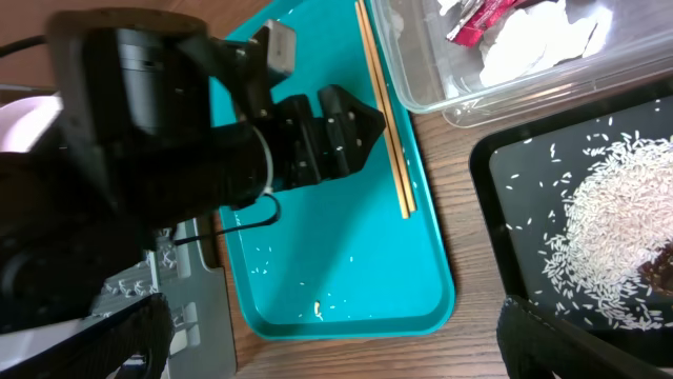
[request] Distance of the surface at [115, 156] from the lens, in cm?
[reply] 16.6
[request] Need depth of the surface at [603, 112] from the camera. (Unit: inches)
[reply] 10.4
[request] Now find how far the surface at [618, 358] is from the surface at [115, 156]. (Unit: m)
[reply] 0.195
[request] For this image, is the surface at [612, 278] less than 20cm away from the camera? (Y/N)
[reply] N
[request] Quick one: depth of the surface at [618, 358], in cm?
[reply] 6.0
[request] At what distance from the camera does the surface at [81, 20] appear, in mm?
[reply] 150
